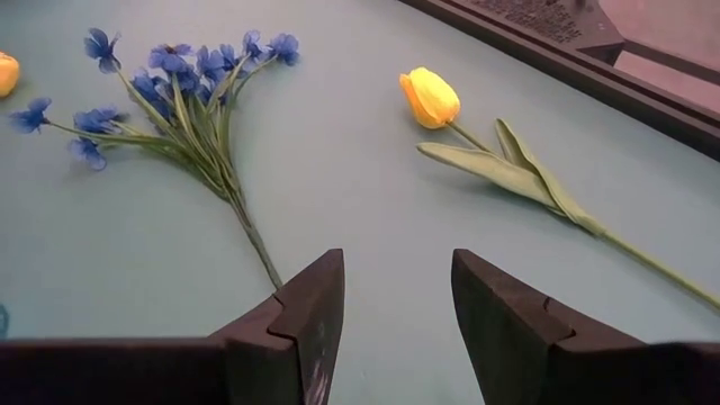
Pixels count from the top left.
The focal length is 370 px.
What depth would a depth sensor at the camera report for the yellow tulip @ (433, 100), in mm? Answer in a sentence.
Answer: Its depth is about 260 millimetres.
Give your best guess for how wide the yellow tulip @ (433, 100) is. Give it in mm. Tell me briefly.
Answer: About 32 millimetres, judging by the image.
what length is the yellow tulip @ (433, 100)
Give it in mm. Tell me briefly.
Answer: close to 47 millimetres
